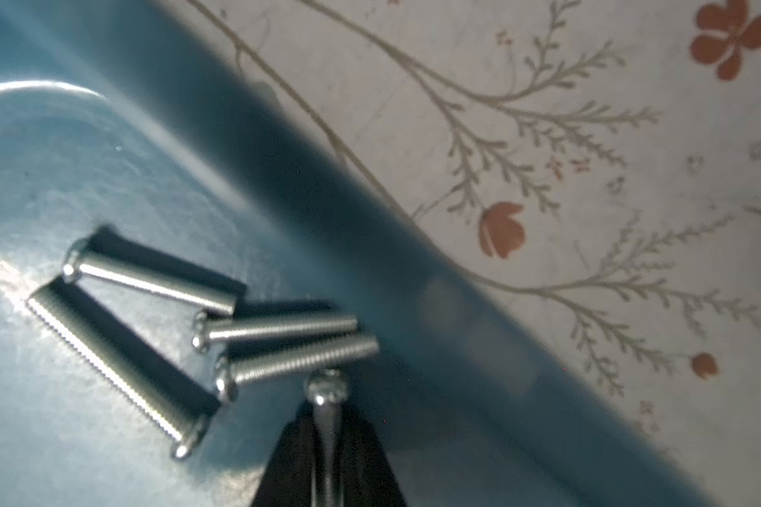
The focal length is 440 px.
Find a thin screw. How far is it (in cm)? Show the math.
Position in the image: (181, 424)
Endpoints: (44, 286), (197, 444)
Span in the image = √((197 − 44)² + (444 − 286)²) = 220 px
Physical span ≈ 4.3 cm
Depth = focal length × physical span ÷ span in the image = 440 × 4.3 ÷ 220 = 8.6 cm
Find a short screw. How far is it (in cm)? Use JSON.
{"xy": [324, 386], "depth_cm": 9.3}
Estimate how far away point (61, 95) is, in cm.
8.4
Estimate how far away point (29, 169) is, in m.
0.09
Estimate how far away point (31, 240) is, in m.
0.09
